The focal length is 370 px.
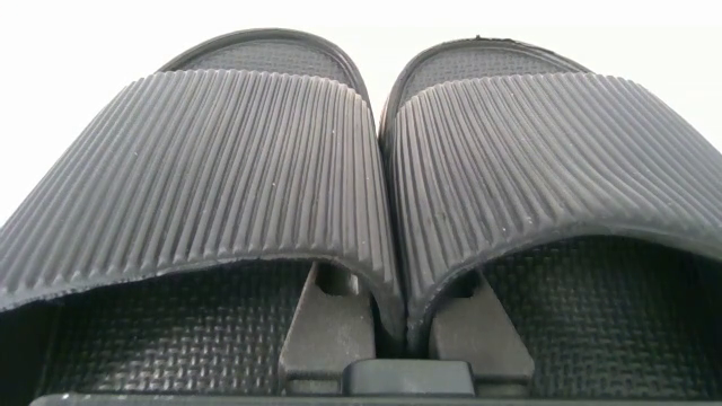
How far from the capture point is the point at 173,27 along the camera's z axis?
12.86 inches

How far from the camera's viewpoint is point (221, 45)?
5.93 inches

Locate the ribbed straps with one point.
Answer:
(226, 168)

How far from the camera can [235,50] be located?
14.9cm
